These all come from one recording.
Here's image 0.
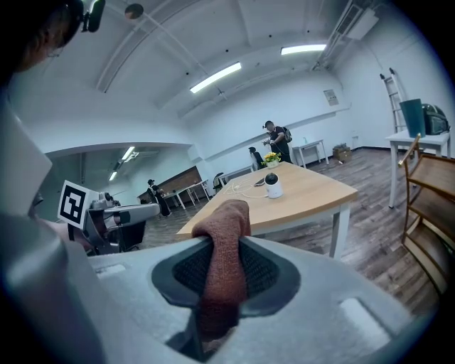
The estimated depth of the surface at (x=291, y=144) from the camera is 3.0 m.
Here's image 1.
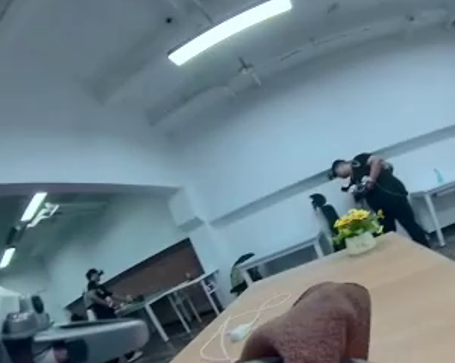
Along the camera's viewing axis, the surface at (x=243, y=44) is 2.9 m out.
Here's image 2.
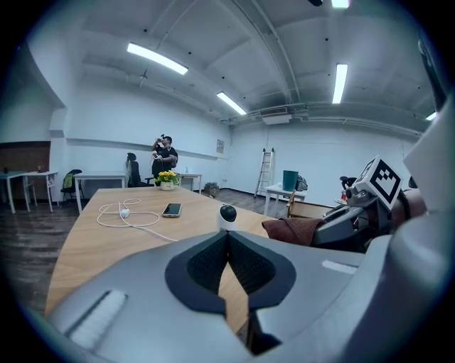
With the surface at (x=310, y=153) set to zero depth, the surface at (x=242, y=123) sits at 1.6 m.
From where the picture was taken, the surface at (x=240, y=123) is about 4.5 m away.
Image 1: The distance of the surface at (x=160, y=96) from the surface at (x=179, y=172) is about 1.1 m.
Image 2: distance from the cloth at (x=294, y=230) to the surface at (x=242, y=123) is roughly 5.1 m
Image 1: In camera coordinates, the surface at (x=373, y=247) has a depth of 0.8 m.
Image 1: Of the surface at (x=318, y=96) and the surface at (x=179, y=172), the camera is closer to the surface at (x=318, y=96).
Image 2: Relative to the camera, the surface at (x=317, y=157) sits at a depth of 2.8 m.
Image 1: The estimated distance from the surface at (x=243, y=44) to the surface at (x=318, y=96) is 1.2 m.
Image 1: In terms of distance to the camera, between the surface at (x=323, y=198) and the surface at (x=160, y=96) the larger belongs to the surface at (x=160, y=96).
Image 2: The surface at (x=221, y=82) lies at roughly 2.3 m from the camera.
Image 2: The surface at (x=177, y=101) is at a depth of 2.7 m.
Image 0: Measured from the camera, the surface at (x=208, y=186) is 4.0 m away.
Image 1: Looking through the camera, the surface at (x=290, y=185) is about 3.1 m away.
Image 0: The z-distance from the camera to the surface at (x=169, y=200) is 4.9 m.
